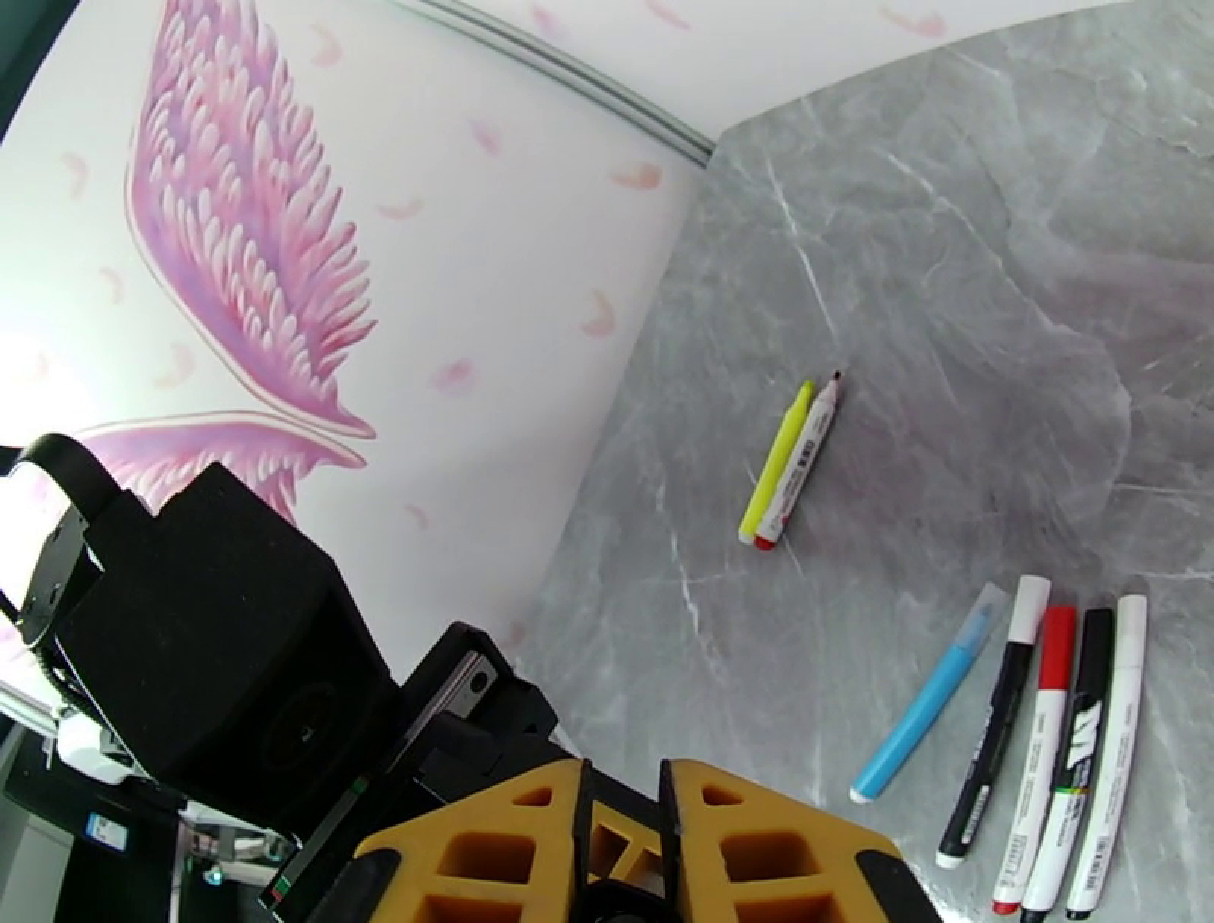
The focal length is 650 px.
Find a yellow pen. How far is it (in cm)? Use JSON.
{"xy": [794, 418], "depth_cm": 43.8}
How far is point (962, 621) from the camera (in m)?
0.29
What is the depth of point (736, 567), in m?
0.46
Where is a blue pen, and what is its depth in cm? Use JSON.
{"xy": [958, 658], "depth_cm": 27.1}
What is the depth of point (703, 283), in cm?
63.8
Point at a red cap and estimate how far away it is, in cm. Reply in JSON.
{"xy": [1059, 617], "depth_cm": 22.8}
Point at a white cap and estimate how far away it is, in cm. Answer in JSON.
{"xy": [1034, 588], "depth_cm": 24.7}
